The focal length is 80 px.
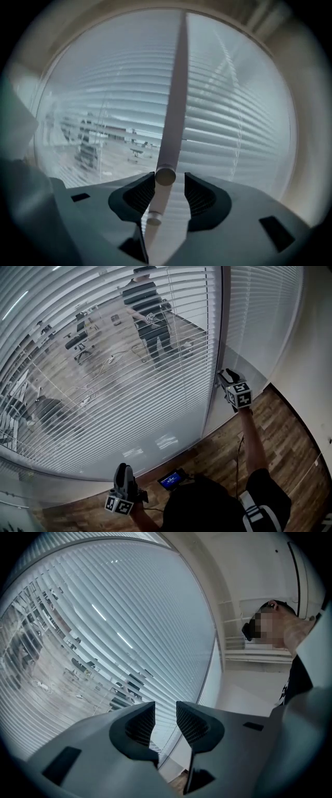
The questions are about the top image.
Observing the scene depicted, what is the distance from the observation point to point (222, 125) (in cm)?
15.2

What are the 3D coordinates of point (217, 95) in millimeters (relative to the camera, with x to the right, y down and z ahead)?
(119, -86, 155)

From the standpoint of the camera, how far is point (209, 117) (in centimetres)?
15.3

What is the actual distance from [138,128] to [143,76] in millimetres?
126

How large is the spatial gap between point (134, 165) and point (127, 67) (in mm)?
249

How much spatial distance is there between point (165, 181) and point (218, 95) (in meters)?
0.206

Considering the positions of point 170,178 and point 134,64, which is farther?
point 134,64

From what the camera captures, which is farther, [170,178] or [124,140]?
[124,140]

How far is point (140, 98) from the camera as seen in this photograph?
0.160m

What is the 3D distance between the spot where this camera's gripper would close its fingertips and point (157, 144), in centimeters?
5.9

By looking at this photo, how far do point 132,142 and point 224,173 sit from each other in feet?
0.725

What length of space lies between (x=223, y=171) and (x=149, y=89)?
0.820 feet

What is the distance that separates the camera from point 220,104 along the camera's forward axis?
0.154m

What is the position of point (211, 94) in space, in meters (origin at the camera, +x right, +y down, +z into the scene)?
(0.101, -0.085, 0.155)

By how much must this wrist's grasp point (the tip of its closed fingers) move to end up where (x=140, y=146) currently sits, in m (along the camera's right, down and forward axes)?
(-0.048, -0.023, 0.052)

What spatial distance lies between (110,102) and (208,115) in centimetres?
23.1

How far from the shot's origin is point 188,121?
0.501 ft

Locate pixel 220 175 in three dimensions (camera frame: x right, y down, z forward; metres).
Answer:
(0.122, 0.100, 0.144)

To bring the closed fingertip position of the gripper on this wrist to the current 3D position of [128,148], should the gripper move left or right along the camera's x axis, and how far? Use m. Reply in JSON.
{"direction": "left", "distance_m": 0.077}

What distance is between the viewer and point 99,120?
161 millimetres

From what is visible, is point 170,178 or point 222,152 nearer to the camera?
point 170,178

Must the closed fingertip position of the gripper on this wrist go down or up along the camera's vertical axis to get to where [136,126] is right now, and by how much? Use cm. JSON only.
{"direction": "up", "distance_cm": 6.5}

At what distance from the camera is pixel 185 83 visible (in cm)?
11.9

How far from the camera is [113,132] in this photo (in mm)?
160

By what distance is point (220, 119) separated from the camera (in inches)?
6.00
